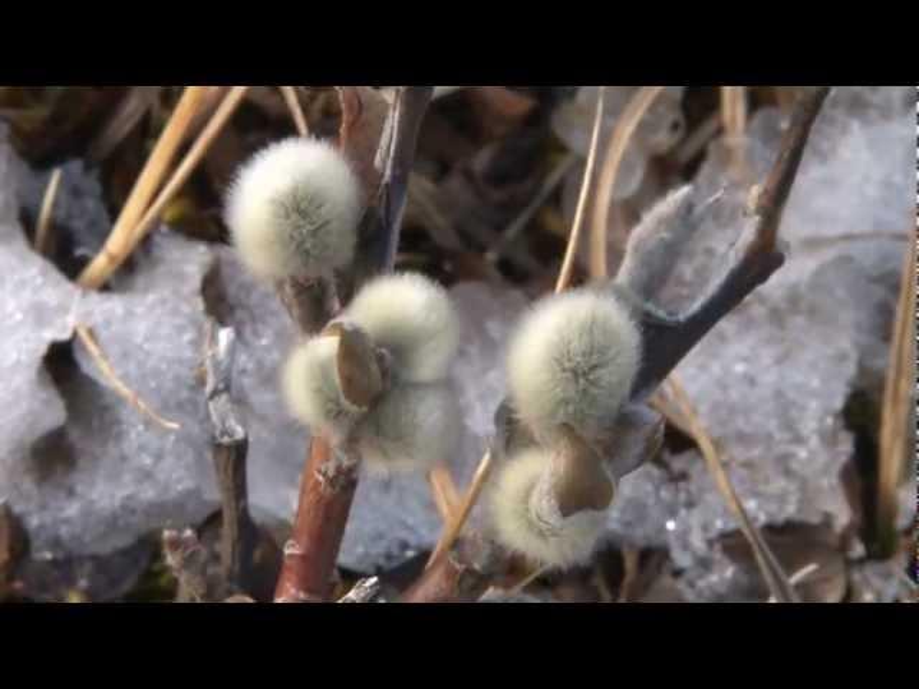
Could you tell me how far apart the dark twig at [230, 465] and the thin twig at [322, 457] really are (centimetres)? Leave out the unit.
1.5
Which of the thin twig at [322, 457] and pixel [26, 386] is the camera farther from?
pixel [26, 386]
Am I right that the dried plant stem at [896, 404] is closer to the camera than the dark twig at [230, 465], or not?
No.
Please report the distance between the lens and the bare branch at [741, 272]. (Unit: centimetres) Leave out the unit.
22.0
How much distance separates the camera from the clump of catkin at [409, 378] (centimetres)? Leave out the unit.
20.9
How distant is the dried plant stem at [896, 404] from the bare branch at [741, 272] (centimetres)? Leave out the unit.
7.6
From this vantage point, how far off is pixel [117, 261] (centimetres)? Leave out the unit.
27.9
